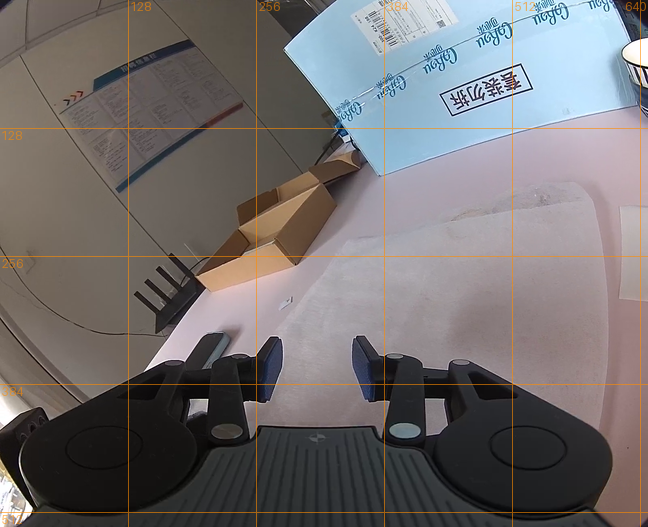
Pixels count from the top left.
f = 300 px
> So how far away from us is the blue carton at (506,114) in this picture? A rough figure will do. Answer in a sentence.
It's roughly 301 mm from the lens.
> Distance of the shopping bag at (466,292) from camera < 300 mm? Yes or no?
yes
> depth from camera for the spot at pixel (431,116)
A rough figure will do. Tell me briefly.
Close to 371 mm.
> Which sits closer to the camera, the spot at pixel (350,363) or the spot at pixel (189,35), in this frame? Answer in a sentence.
The spot at pixel (350,363) is closest.
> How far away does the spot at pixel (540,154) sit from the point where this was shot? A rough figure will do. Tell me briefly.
Roughly 243 mm from the viewpoint.
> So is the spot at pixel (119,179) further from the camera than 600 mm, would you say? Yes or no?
yes
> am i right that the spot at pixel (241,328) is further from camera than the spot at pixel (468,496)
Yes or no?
yes
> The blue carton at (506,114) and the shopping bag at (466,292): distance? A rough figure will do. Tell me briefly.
Looks like 287 mm.
